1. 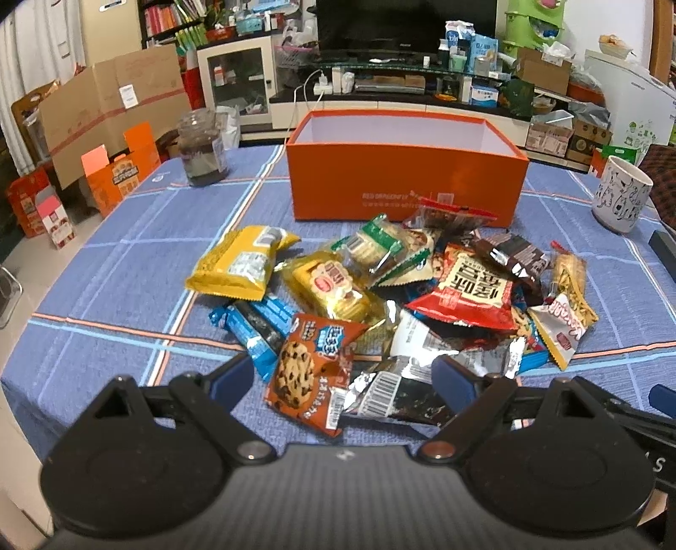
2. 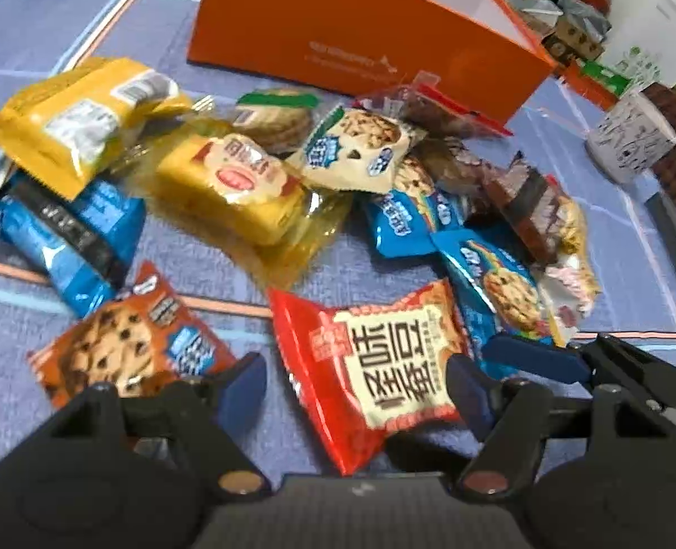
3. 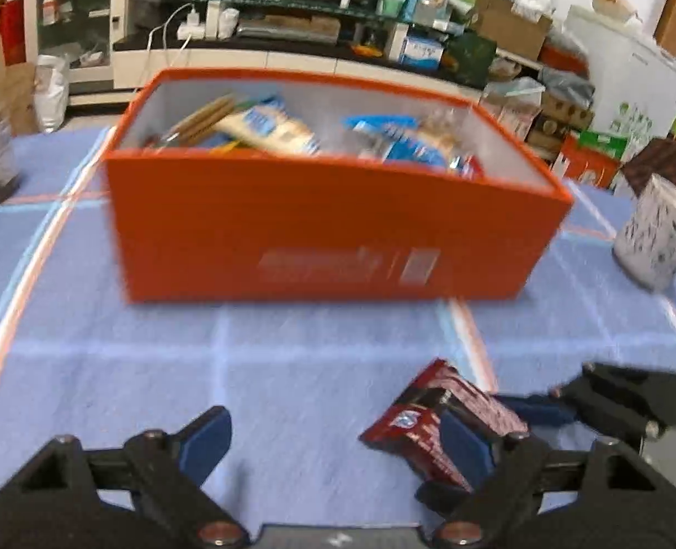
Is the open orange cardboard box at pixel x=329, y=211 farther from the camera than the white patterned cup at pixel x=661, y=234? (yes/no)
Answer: no
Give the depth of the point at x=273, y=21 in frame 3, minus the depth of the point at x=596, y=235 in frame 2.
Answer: 937 mm
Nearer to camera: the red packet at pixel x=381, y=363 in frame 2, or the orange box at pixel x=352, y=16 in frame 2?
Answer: the red packet
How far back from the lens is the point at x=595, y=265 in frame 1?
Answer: 327 mm
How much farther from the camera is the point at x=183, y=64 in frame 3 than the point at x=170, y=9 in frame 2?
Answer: 943 mm
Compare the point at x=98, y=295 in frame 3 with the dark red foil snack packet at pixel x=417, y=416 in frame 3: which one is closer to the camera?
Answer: the dark red foil snack packet at pixel x=417, y=416 in frame 3
